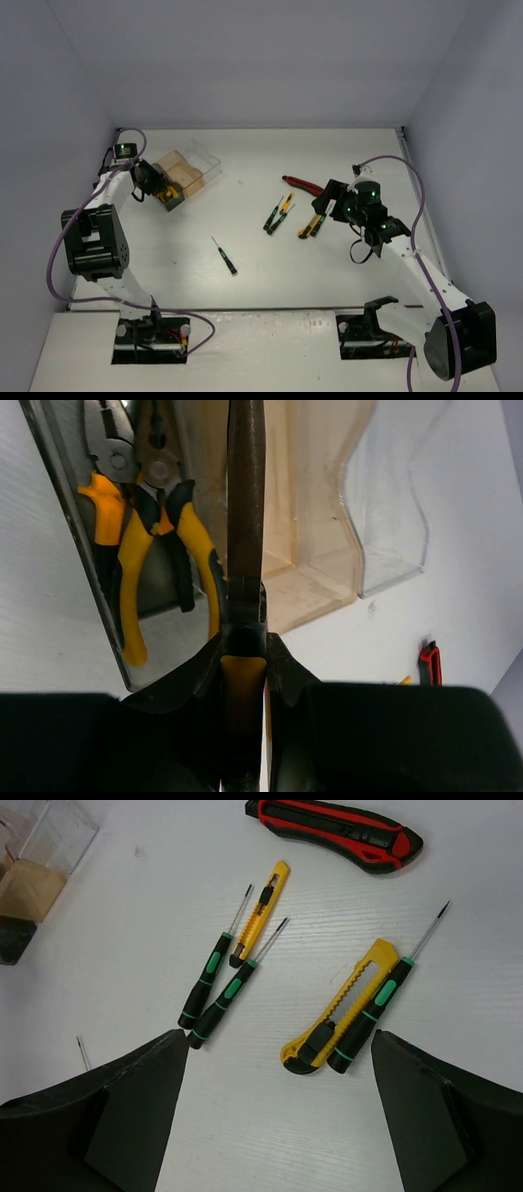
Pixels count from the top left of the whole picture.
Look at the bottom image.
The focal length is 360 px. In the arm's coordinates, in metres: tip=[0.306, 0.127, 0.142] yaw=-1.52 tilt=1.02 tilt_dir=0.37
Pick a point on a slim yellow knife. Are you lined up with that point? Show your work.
Slim yellow knife: at (260, 913)
Going straight down, the gripper lands at: (356, 1029)
Offset right in the image ~ -0.087 m
Offset up in the image ~ 0.102 m
Image right, in the arm's axes = (cos(yaw), sin(yaw)) = (cos(-1.52), sin(-1.52)) = (0.051, -0.999)
Image up, in the arm's axes = (-sin(yaw), cos(yaw)) = (0.999, 0.051)
Move = offset right * image right + offset up * image up = -0.087 * (0.051, -0.999) + 0.102 * (0.999, 0.051) = (0.097, 0.092) m
Target = tip + move = (0.306, 0.127) + (0.097, 0.092) = (0.403, 0.219) m
Length of the move = sqrt(0.097**2 + 0.092**2) = 0.134 m
Lined up (within 0.02 m)? 0.134 >= 0.02, so no
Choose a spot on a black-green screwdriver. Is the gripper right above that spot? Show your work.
Black-green screwdriver: at (366, 1012)
Going straight down, the gripper lands at: (356, 1029)
Offset right in the image ~ 0.007 m
Offset up in the image ~ 0.013 m
Image right, in the arm's axes = (cos(yaw), sin(yaw)) = (cos(-1.52), sin(-1.52)) = (0.051, -0.999)
Image up, in the arm's axes = (-sin(yaw), cos(yaw)) = (0.999, 0.051)
Move = offset right * image right + offset up * image up = 0.007 * (0.051, -0.999) + 0.013 * (0.999, 0.051) = (0.013, -0.006) m
Target = tip + move = (0.306, 0.127) + (0.013, -0.006) = (0.319, 0.121) m
Length of the move = sqrt(0.013**2 + (-0.006)**2) = 0.014 m
Lined up (within 0.02 m)? 0.014 < 0.02, so yes
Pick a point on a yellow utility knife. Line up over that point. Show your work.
Yellow utility knife: at (339, 1005)
Going straight down, the gripper lands at: (356, 1029)
Offset right in the image ~ -0.017 m
Offset up in the image ~ 0.019 m
Image right, in the arm's axes = (cos(yaw), sin(yaw)) = (cos(-1.52), sin(-1.52)) = (0.051, -0.999)
Image up, in the arm's axes = (-sin(yaw), cos(yaw)) = (0.999, 0.051)
Move = offset right * image right + offset up * image up = -0.017 * (0.051, -0.999) + 0.019 * (0.999, 0.051) = (0.018, 0.018) m
Target = tip + move = (0.306, 0.127) + (0.018, 0.018) = (0.324, 0.145) m
Length of the move = sqrt(0.018**2 + 0.018**2) = 0.025 m
Lined up already (within 0.02 m)? 0.025 >= 0.02, so no
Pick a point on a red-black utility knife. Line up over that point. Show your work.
Red-black utility knife: at (334, 820)
Going straight down, the gripper lands at: (356, 1029)
Offset right in the image ~ -0.014 m
Offset up in the image ~ 0.162 m
Image right, in the arm's axes = (cos(yaw), sin(yaw)) = (cos(-1.52), sin(-1.52)) = (0.051, -0.999)
Image up, in the arm's axes = (-sin(yaw), cos(yaw)) = (0.999, 0.051)
Move = offset right * image right + offset up * image up = -0.014 * (0.051, -0.999) + 0.162 * (0.999, 0.051) = (0.161, 0.022) m
Target = tip + move = (0.306, 0.127) + (0.161, 0.022) = (0.467, 0.149) m
Length of the move = sqrt(0.161**2 + 0.022**2) = 0.162 m
Lined up already (within 0.02 m)? 0.162 >= 0.02, so no
